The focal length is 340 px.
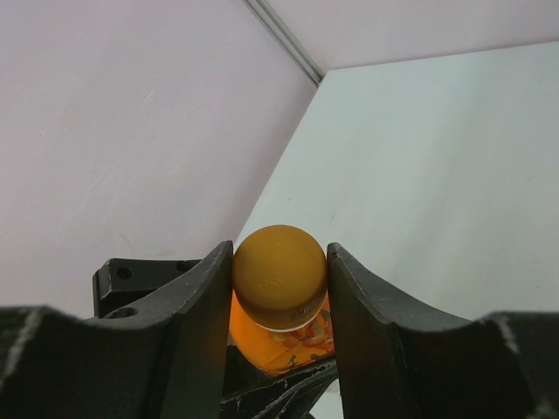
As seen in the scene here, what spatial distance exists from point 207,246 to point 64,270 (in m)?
0.31

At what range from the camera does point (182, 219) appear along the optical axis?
2.650 feet

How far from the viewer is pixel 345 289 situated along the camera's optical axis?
0.344ft

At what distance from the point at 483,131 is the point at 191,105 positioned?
582mm

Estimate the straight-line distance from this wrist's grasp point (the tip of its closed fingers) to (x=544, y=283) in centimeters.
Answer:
42.1

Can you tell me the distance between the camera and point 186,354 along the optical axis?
76mm

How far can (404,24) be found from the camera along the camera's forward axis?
0.67m

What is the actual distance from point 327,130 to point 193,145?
31.6 centimetres

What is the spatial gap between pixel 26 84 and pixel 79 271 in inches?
14.04

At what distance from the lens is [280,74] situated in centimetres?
89.4

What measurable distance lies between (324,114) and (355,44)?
0.565ft

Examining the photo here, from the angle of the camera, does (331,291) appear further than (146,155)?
No

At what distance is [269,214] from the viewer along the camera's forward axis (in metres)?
0.81

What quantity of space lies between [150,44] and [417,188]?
0.59 m

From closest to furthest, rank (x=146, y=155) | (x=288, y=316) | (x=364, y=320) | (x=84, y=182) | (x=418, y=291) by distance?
(x=364, y=320), (x=288, y=316), (x=418, y=291), (x=84, y=182), (x=146, y=155)

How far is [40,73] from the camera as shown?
22.87 inches

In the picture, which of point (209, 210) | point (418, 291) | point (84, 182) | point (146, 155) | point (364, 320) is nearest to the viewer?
point (364, 320)

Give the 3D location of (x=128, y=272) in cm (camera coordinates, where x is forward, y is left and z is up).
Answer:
(19.3, 8.8, -3.5)

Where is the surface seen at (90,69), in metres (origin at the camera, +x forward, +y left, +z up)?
(0.626, 0.358, 0.264)

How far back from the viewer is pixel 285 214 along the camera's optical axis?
77.4 centimetres

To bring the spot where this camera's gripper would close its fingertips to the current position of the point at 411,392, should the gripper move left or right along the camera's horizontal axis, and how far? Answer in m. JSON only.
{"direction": "right", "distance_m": 0.024}

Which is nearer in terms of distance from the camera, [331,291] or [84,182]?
[331,291]

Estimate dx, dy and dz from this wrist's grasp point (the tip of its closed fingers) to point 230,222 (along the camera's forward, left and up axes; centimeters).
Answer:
(74.6, 13.8, -1.0)

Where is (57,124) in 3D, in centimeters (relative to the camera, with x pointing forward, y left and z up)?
(61.2, 41.0, 15.8)

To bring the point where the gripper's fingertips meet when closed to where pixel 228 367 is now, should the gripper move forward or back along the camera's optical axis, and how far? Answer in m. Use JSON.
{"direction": "forward", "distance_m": 0.061}

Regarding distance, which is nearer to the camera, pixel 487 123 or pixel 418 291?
pixel 418 291

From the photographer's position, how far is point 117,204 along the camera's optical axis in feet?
2.32
